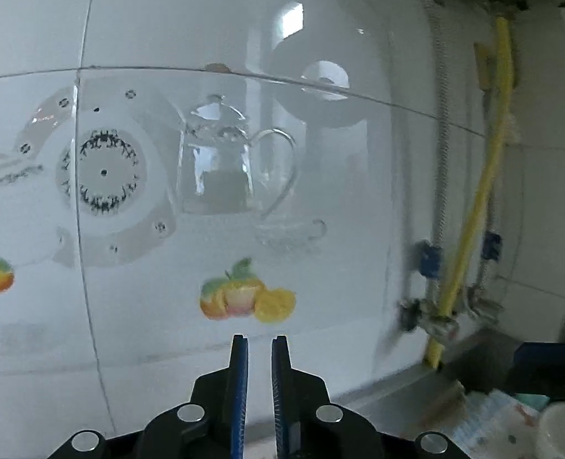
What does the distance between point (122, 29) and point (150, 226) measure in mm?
170

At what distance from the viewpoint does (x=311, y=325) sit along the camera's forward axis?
1.167 ft

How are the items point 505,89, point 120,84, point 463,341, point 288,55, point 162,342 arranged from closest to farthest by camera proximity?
1. point 120,84
2. point 162,342
3. point 288,55
4. point 505,89
5. point 463,341

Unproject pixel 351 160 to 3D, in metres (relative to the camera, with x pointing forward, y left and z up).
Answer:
(0.353, -0.073, 0.073)

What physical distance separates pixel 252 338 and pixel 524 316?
1.706ft

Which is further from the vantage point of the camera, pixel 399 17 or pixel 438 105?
pixel 438 105

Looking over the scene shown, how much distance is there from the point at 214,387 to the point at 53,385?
9.72 inches

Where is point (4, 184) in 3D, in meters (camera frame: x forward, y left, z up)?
(0.196, 0.210, 0.040)

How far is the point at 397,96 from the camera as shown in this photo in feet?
1.24

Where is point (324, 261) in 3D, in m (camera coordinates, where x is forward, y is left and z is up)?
(0.352, -0.043, -0.033)

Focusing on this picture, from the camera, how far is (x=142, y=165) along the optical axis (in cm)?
25.2

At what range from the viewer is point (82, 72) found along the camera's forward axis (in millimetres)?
216

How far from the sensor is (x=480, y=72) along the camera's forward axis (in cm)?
46.7

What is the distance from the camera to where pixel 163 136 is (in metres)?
0.26

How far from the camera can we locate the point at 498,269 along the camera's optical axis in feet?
1.83

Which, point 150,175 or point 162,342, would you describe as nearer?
point 150,175

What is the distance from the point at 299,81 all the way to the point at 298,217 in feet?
0.44

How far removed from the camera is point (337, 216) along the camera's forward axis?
35.3 centimetres

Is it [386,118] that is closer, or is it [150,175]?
[150,175]

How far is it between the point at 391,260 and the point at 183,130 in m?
0.28

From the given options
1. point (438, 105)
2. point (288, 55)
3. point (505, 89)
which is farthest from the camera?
point (438, 105)

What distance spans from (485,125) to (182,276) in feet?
1.73

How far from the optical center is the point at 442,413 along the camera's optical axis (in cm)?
47.7
